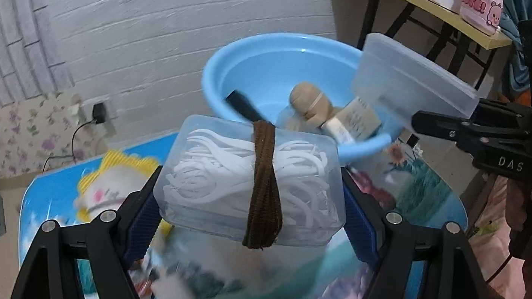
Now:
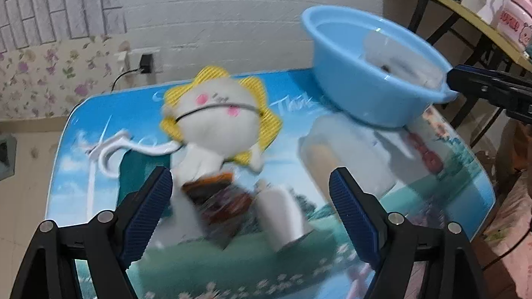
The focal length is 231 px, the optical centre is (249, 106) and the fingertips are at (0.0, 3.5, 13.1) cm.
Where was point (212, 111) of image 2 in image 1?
[107, 206]
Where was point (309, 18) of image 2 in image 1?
[211, 72]
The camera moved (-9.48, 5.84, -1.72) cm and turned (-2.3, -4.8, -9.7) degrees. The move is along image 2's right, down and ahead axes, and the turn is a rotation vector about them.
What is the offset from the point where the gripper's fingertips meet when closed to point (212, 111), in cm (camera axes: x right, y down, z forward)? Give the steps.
Same point in image 1: (107, 206)
Lens distortion: too large to triangulate
Estimated depth ≈ 19.3 cm
Right of the camera = (x - centre x) × depth / focal length = (212 - 249) × 19.3 / 231 = -3.1 cm
Down from the camera = (y - centre y) × depth / focal length = (111 - 106) × 19.3 / 231 = 0.4 cm
Offset = (right, down, depth) - fingertips = (-3.1, 0.4, 19.3) - (0.0, 3.5, 13.1) = (-3.1, -3.1, 6.2) cm
Between the fingers? no
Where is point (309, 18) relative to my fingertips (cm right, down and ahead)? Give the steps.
Same point in image 1: (211, 72)
Lens distortion: small
Corrected for the turn = (211, 72) rotated by (2.3, 4.8, 9.7) degrees = (237, 59)
Parallax in x = 237 - 309 = -72 px
Pixels from centre = 237 - 249 = -12 px
Depth = (focal length × move right - pixels from centre × move ahead) / parallax = (231 × (-9.48) - (-12) × (-1.72)) / (-72) = (-2189.88 - 20.64) / (-72) = -2210.52 / (-72) = 30.7 cm
Right of the camera ≈ 8.5 cm
Down from the camera ≈ -12.6 cm
Offset = (right, down, depth) - fingertips = (8.5, -12.6, 30.7) - (0.0, 3.5, 13.1) = (8.5, -16.1, 17.6) cm
Between the fingers? no
